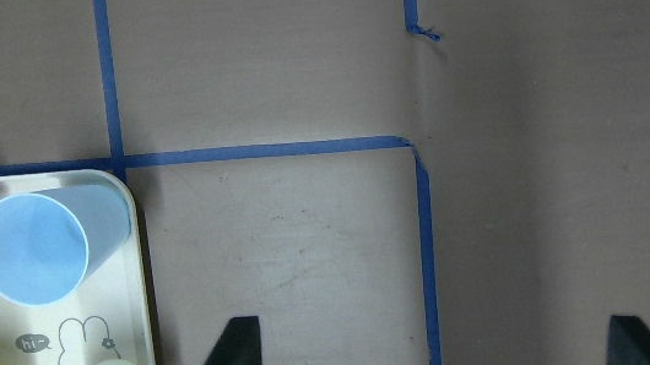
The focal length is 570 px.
How far does the TCP still need to travel forward to reach the level of the blue cup near (44, 245) in mm? Return JSON. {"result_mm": 264}
